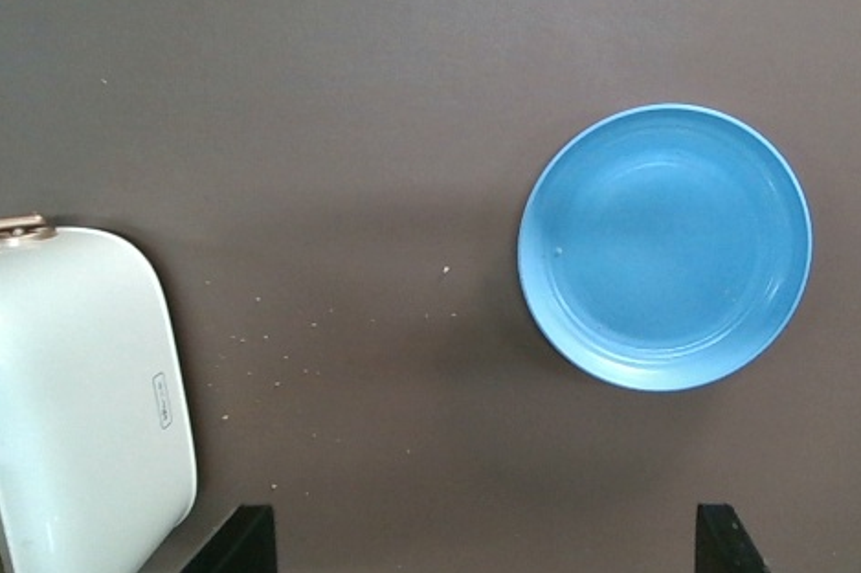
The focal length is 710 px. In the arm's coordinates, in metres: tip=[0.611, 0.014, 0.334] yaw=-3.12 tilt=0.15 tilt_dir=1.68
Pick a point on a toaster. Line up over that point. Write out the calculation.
Toaster: at (59, 366)
Going straight down, the gripper lands at: (510, 222)
Offset right in the image ≈ -0.241 m
Offset up in the image ≈ -0.046 m
Image right, in the arm's axes = (cos(yaw), sin(yaw)) = (cos(-3.12), sin(-3.12)) = (-1.000, -0.022)
Image up, in the arm's axes = (-sin(yaw), cos(yaw)) = (0.022, -1.000)
Move = offset right * image right + offset up * image up = -0.241 * (-1.000, -0.022) + (-0.046) * (0.022, -1.000) = (0.240, 0.051) m
New position = tip + move = (0.611, 0.014) + (0.240, 0.051) = (0.851, 0.065) m
Distance to move = sqrt(0.240^2 + 0.051^2) = 0.245 m
Lined up before moving (within 0.02 m)? 0.245 >= 0.02, so no
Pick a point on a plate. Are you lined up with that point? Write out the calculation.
Plate: at (667, 228)
Going straight down, the gripper lands at: (510, 222)
Offset right in the image ≈ 0.108 m
Offset up in the image ≈ -0.005 m
Image right, in the arm's axes = (cos(yaw), sin(yaw)) = (cos(-3.12), sin(-3.12)) = (-1.000, -0.022)
Image up, in the arm's axes = (-sin(yaw), cos(yaw)) = (0.022, -1.000)
Move = offset right * image right + offset up * image up = 0.108 * (-1.000, -0.022) + (-0.005) * (0.022, -1.000) = (-0.108, 0.003) m
New position = tip + move = (0.611, 0.014) + (-0.108, 0.003) = (0.503, 0.017) m
Distance to move = sqrt((-0.108)^2 + 0.003^2) = 0.108 m
Lined up (within 0.02 m)? 0.108 >= 0.02, so no
